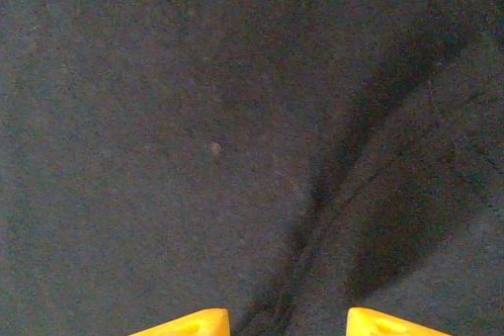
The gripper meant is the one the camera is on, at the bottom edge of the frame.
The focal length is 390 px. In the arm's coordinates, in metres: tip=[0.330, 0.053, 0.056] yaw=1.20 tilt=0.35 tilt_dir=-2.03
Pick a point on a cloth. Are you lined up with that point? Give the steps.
Cloth: pixel (164, 144)
Where the gripper would land: (328, 240)
Error right in the picture ≈ -0.059 m
Error up in the picture ≈ 0.027 m
Picture right, in the arm's axes = (cos(yaw), sin(yaw)) = (cos(1.20), sin(1.20)) = (0.362, 0.932)
Picture up, in the arm's axes = (-sin(yaw), cos(yaw)) = (-0.932, 0.362)
Move = error right · picture right + error up · picture up = -0.059 · (0.362, 0.932) + 0.027 · (-0.932, 0.362) = (-0.047, -0.045) m
Goal = tip + move = (0.330, 0.053) + (-0.047, -0.045) = (0.283, 0.008) m
Length of the move = √((-0.047)² + (-0.045)²) = 0.065 m
Lined up (within 0.02 m)? 0.065 ≥ 0.02, so no
